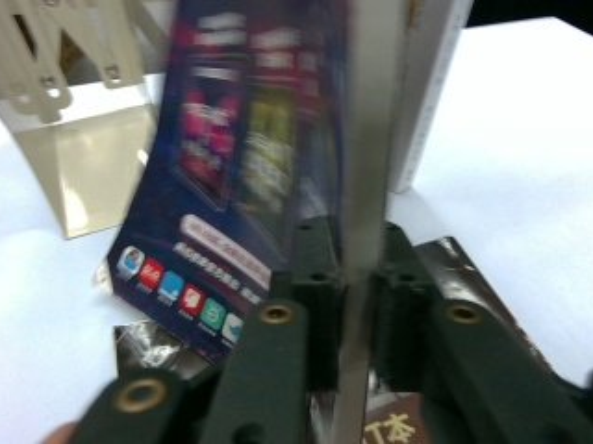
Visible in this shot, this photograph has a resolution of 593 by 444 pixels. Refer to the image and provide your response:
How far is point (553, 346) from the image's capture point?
0.710ft

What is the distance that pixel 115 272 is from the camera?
0.223 meters

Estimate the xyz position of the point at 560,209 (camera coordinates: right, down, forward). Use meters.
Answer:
(0.196, -0.009, 0.289)

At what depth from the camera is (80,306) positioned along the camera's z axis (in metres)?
0.229

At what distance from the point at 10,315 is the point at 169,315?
92 mm

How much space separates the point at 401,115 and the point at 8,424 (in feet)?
0.872

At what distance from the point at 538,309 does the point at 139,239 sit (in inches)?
9.05

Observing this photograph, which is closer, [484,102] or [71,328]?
[71,328]

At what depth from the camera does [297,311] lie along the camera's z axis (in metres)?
0.071

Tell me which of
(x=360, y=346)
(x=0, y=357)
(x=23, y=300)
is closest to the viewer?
(x=360, y=346)

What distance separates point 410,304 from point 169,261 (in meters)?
0.155

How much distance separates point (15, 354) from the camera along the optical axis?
210 millimetres

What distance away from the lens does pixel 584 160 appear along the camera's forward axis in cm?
32.9

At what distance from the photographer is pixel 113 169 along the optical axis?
1.003ft

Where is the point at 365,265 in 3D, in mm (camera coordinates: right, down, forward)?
(15, 9, 85)

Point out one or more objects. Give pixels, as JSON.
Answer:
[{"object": "dark blue cover", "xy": [236, 139]}]

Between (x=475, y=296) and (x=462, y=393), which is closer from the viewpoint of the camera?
(x=462, y=393)

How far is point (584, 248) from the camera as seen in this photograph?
26.4cm
